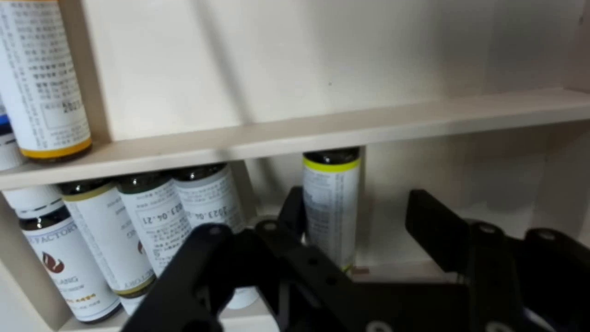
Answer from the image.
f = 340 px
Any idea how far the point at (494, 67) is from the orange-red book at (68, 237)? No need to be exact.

I can't find the orange-red book in this picture.

